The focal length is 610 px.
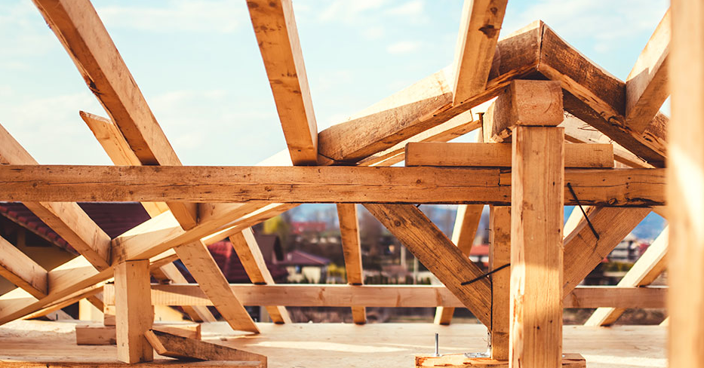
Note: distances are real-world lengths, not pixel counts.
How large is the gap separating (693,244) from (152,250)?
377 cm

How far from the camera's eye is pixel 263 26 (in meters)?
2.22

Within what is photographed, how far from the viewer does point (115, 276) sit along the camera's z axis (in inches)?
169

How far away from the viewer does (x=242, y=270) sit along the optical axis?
10.5 m

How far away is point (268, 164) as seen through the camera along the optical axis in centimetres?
347

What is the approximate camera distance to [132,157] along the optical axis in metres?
3.82

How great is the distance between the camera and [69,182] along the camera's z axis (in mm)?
3369

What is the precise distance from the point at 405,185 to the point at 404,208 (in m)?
0.36

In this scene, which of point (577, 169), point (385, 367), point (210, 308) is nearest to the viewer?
point (577, 169)

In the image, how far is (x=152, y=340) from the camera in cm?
431

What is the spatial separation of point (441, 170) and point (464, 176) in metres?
0.12

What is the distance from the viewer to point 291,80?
8.43 feet

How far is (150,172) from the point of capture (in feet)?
10.9

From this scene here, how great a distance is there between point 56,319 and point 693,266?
8.38m

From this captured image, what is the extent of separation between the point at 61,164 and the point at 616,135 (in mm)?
2926

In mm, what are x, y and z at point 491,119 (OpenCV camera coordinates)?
(736, -340, 3198)

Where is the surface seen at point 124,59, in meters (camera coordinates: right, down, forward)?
(-1.01, -0.55, 2.80)

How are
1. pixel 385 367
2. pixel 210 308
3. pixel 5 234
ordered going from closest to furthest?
pixel 385 367, pixel 5 234, pixel 210 308

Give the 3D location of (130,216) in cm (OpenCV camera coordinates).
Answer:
(-320, 48, 913)

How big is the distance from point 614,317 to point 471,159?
4.56 meters

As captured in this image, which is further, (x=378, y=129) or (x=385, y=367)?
(x=385, y=367)

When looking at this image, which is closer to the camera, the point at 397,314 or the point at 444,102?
the point at 444,102

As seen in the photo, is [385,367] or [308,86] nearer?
[308,86]
